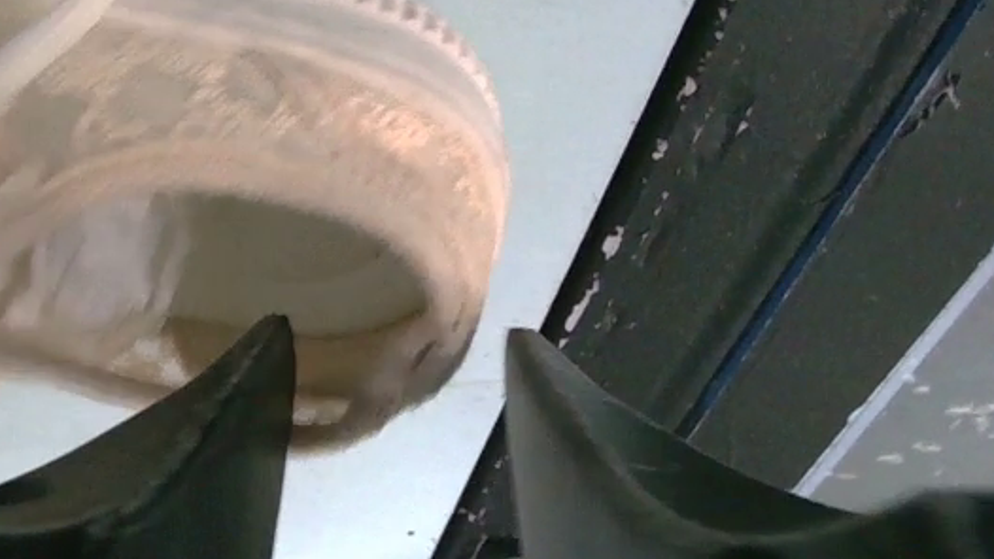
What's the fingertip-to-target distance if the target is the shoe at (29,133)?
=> 7.0 centimeters
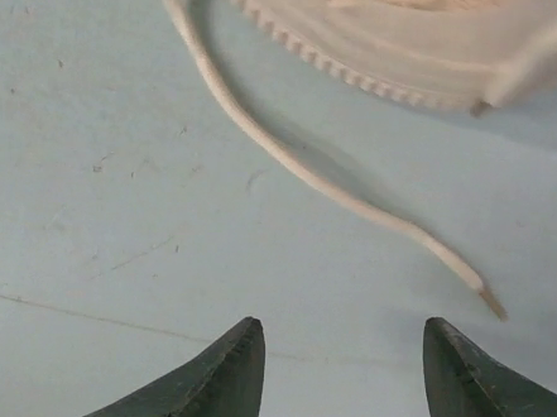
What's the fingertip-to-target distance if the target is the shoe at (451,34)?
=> 8.2 centimeters
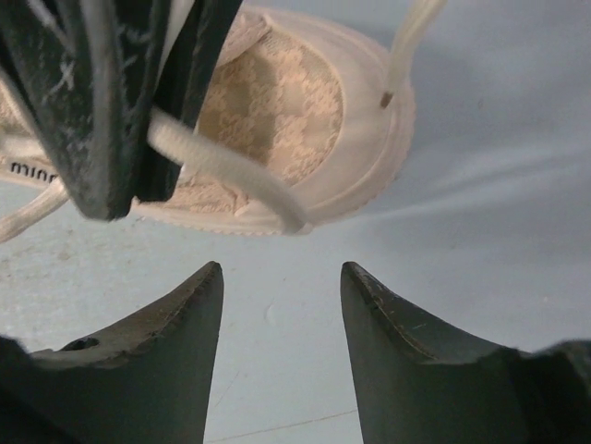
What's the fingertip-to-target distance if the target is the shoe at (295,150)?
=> 4.7 centimeters
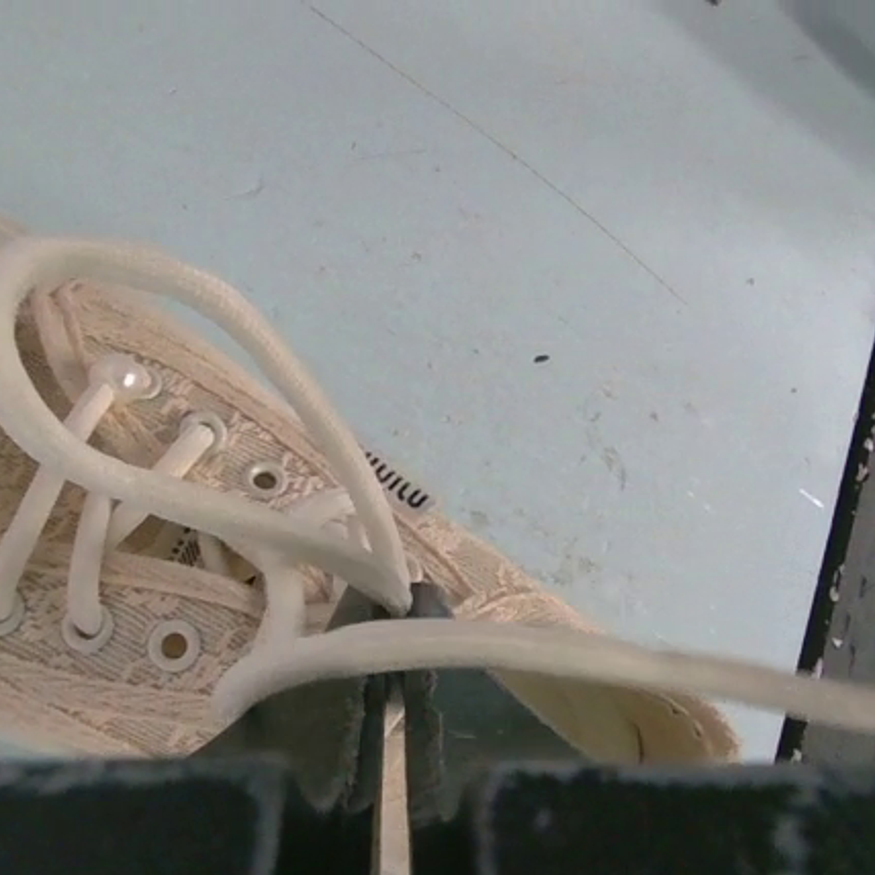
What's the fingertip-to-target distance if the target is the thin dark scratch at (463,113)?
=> 19.8 centimeters
